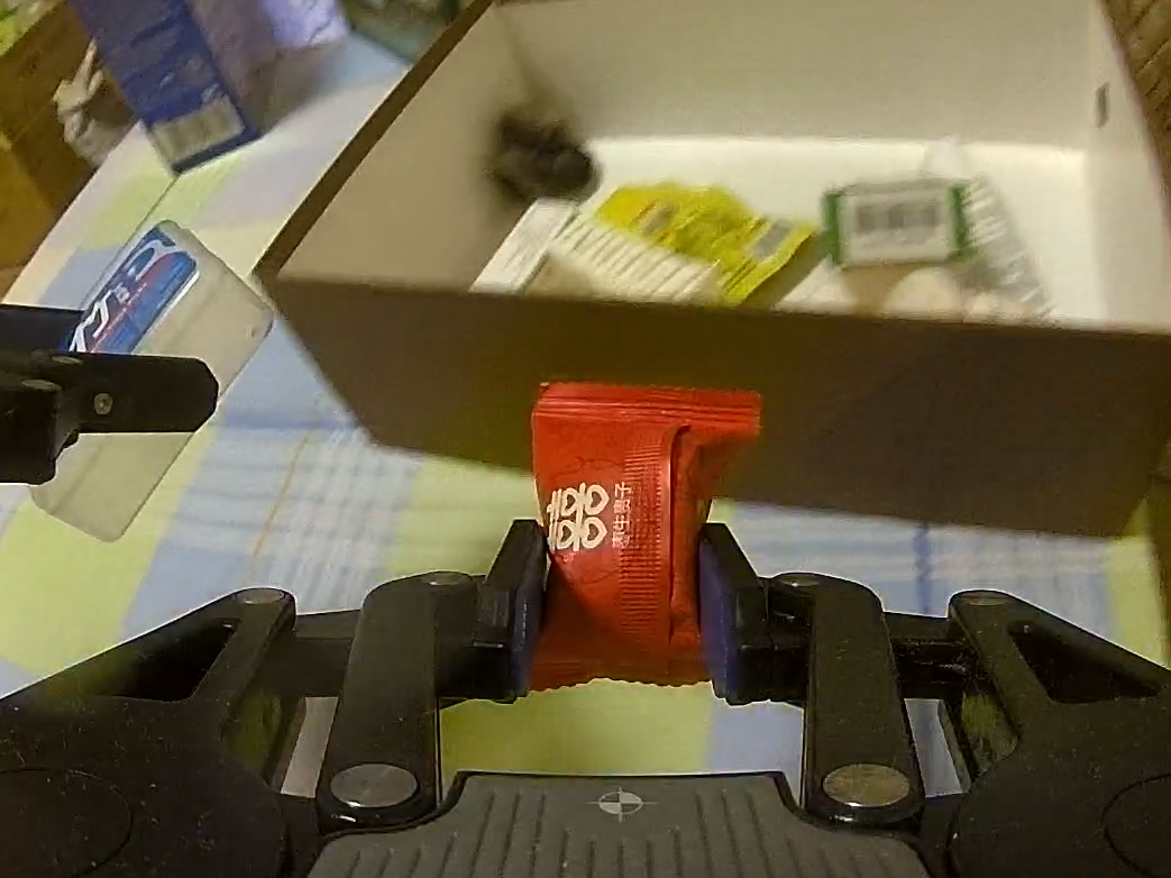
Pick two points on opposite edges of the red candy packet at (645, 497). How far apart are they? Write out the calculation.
Actual span ≈ 5.2 cm
Opposite edges: (645, 681), (646, 388)
Span in pixels = sqrt((646 - 645)^2 + (681 - 388)^2) = 293 px
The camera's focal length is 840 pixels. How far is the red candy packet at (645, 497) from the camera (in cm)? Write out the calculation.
Depth = focal length * actual span / span in pixels = 840 * 5.2 / 293 = 14.9 cm
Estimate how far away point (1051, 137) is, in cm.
41.9
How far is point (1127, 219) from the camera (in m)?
0.303
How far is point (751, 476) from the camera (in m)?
0.315
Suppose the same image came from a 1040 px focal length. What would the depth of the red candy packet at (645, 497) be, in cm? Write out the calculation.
Depth = focal length * actual span / span in pixels = 1040 * 5.2 / 293 = 18.5 cm
